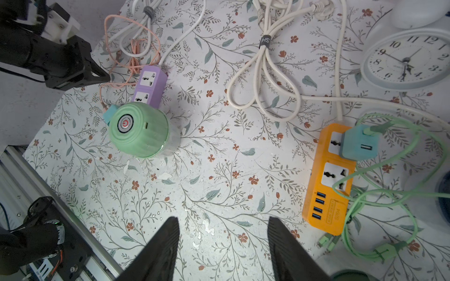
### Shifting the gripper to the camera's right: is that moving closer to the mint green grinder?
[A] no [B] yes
[A] no

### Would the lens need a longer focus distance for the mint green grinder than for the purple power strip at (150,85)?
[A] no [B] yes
[A] no

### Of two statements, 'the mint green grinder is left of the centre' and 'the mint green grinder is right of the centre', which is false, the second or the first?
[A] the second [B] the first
[A] the second

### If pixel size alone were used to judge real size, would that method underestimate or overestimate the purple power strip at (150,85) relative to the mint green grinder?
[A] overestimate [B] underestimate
[B] underestimate

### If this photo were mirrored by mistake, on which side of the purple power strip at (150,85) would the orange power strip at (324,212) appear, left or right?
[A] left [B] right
[A] left

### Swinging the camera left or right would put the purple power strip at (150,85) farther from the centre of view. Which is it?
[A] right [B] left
[A] right

